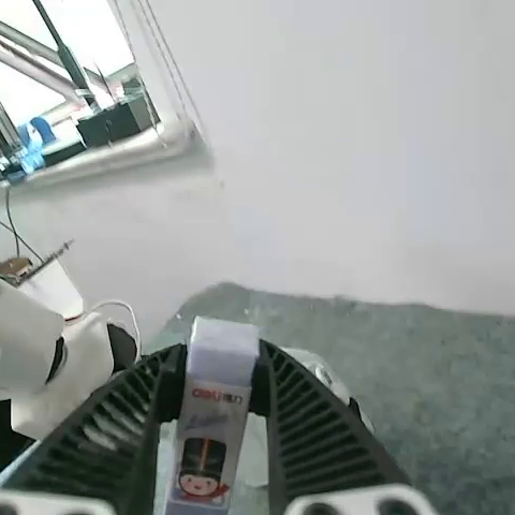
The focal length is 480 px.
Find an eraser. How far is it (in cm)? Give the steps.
Position in the image: (214, 418)
Edge pixels: (179, 415), (245, 425)
Apparent size = √((245 - 179)² + (425 - 415)²) = 67 px
True size ≈ 1.7 cm
Distance = focal length × true size / apparent size = 480 × 1.7 / 67 = 12.2 cm
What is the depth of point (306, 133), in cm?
49.9
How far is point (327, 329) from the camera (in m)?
0.559
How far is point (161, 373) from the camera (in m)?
0.111
